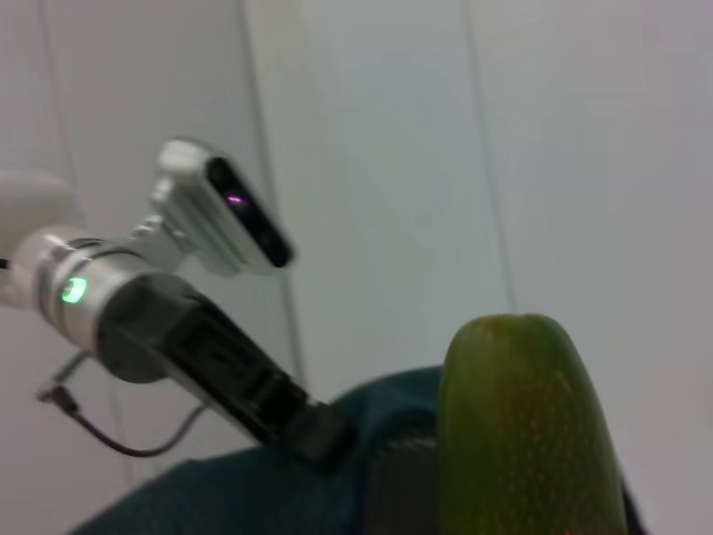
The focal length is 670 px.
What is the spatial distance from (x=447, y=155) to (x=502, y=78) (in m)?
0.095

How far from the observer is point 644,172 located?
409 millimetres

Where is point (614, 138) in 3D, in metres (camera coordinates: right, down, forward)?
(0.156, -0.082, 0.423)

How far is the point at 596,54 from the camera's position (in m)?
0.423

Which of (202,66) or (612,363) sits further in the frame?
(202,66)

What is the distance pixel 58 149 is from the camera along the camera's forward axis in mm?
1130

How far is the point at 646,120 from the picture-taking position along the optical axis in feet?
1.316

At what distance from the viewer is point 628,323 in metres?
0.441

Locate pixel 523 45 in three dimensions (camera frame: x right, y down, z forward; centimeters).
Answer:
(11.1, -15.7, 47.5)

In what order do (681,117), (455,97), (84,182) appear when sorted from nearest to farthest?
(681,117)
(455,97)
(84,182)

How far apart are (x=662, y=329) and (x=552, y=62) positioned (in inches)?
7.39

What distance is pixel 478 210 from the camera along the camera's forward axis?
1.811 feet

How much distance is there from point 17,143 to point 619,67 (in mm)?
1018

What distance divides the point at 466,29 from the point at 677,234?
9.15 inches

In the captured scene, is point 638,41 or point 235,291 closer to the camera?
point 638,41

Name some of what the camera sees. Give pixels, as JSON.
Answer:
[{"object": "bag", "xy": [224, 490]}]

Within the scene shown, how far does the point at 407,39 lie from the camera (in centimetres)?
59.7

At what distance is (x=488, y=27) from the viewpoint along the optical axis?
501 millimetres
